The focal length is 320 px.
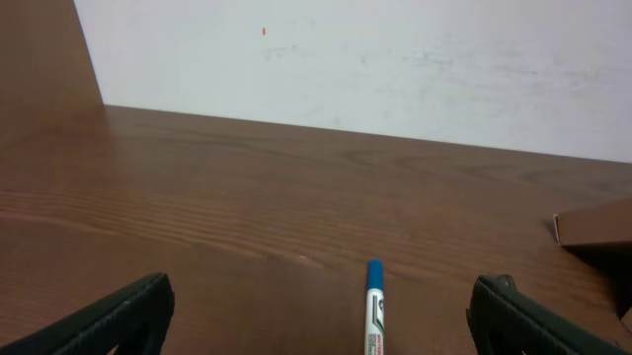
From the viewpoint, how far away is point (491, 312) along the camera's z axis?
3.26 inches

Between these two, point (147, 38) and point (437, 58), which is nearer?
point (437, 58)

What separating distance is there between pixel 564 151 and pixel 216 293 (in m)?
0.628

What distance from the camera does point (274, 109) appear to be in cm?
64.3

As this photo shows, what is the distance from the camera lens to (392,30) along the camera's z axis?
0.527 m

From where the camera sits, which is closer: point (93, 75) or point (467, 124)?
point (467, 124)

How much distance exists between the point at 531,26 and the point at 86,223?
2.205ft

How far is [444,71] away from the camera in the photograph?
1.784ft

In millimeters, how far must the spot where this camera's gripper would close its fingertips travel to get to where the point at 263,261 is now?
244

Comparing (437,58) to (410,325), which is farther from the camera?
(437,58)

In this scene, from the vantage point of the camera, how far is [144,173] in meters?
0.465

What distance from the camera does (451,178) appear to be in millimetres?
488

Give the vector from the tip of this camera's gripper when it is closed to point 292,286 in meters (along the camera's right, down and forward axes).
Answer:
(-0.024, 0.068, 0.206)

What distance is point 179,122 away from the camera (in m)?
0.633

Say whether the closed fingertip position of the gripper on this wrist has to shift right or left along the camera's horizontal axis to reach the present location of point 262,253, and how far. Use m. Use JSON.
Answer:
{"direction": "left", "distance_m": 0.059}

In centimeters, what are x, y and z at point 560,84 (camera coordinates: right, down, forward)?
(39.7, -15.5, 52.2)

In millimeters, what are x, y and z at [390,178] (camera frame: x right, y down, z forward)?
(107, 1, 480)

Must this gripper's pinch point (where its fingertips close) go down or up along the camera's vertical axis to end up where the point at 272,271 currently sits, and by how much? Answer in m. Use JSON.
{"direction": "down", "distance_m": 0.058}

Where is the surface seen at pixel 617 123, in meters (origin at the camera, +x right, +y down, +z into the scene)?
(0.506, -0.093, 0.538)

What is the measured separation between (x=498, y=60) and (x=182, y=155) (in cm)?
53.8

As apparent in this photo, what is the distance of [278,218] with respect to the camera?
38.9 cm

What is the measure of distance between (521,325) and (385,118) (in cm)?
56.0

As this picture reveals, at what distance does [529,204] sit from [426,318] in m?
0.267

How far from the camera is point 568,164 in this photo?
0.551m

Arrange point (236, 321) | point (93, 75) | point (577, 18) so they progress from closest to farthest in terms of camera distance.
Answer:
1. point (236, 321)
2. point (577, 18)
3. point (93, 75)

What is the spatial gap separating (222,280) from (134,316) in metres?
0.239

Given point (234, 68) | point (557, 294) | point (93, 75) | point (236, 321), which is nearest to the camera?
point (236, 321)
